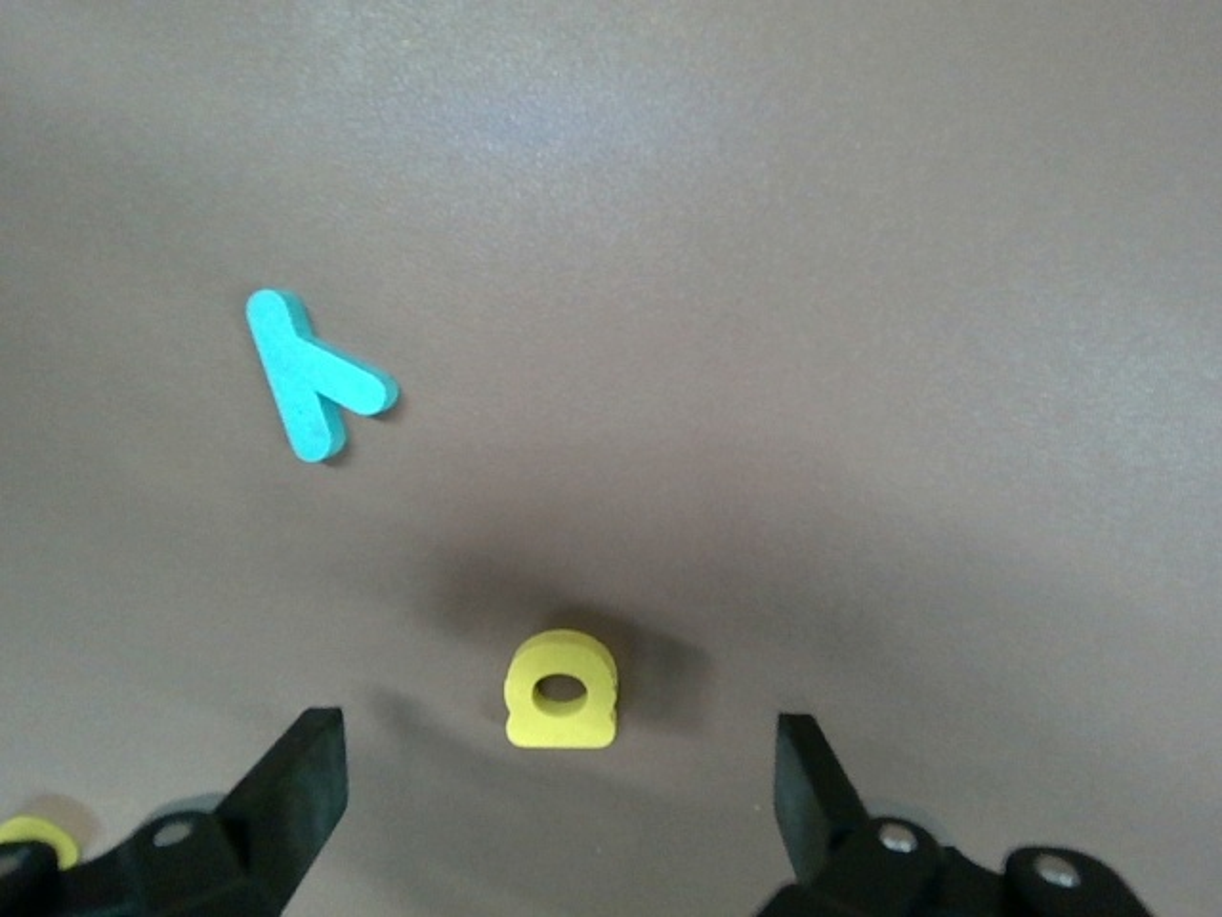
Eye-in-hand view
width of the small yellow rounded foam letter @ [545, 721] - 2.4 cm.
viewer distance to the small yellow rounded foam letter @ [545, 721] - 16.2 cm.
